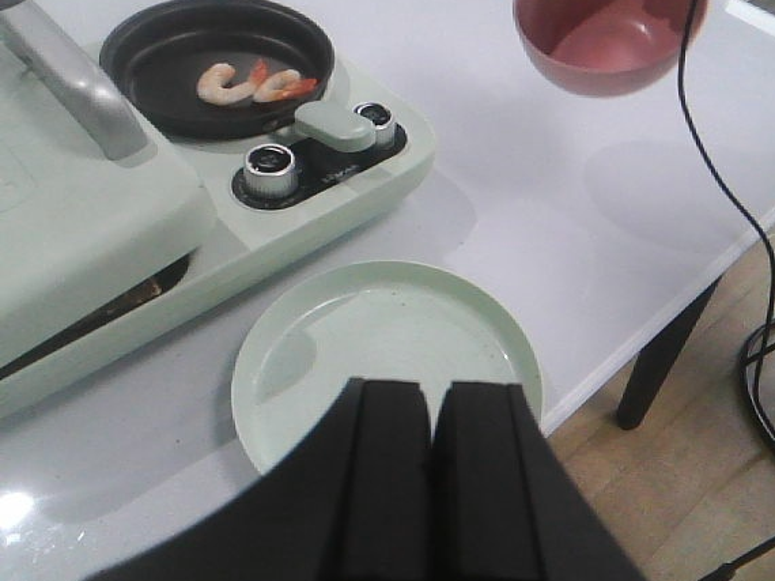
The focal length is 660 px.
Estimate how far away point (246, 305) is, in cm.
44.5
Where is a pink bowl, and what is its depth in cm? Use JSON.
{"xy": [603, 38], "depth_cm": 51.4}
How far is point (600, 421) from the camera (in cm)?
133.1
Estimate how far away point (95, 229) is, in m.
0.334
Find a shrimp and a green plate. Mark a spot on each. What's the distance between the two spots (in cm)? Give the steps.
Shrimp: at (286, 83), depth ≈ 49.8 cm
Green plate: at (412, 321), depth ≈ 44.7 cm
Gap across the image ≈ 19.8 cm
Depth gap = 49.8 − 44.7 = 5.1 cm
Total distance = √(gap across the image² + depth gap²) = √(19.8² + 5.1²) = 20.4 cm
